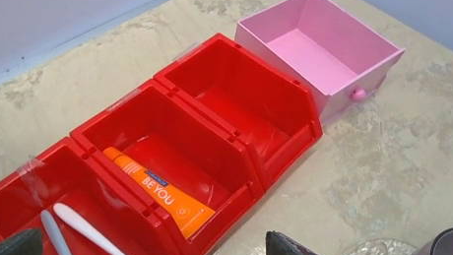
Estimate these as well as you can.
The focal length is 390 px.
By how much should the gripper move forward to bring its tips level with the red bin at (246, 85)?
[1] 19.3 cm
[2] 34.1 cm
2
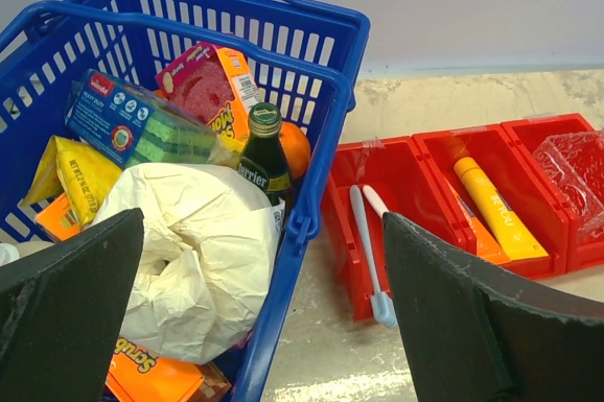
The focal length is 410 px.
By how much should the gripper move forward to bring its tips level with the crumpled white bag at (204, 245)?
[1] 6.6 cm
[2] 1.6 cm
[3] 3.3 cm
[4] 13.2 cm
3
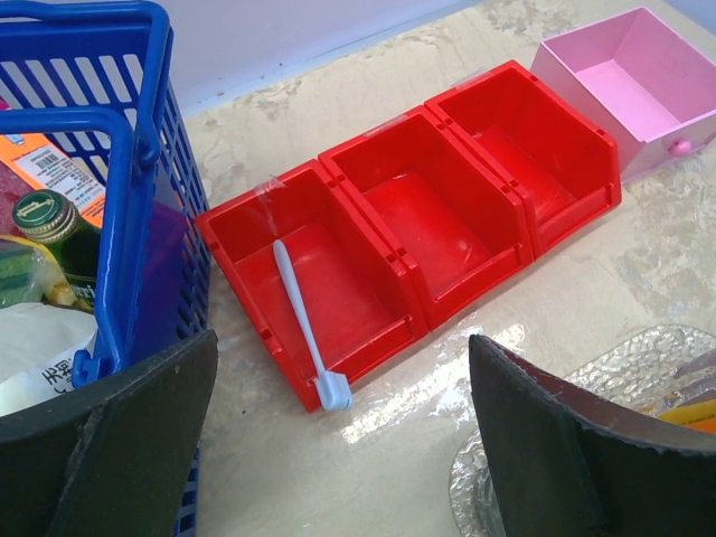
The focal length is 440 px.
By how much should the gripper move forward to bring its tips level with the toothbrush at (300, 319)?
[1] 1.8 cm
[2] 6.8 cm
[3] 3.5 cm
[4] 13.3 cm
4
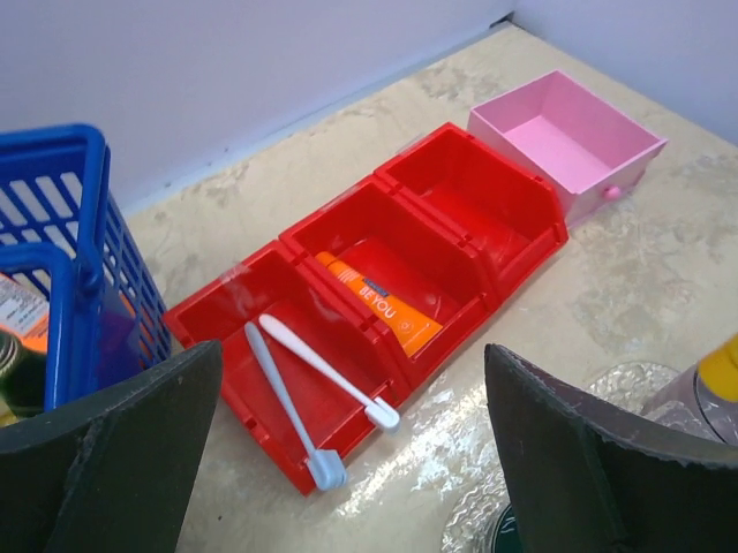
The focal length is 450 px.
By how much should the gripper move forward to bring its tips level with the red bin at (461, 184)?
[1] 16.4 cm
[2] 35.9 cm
2
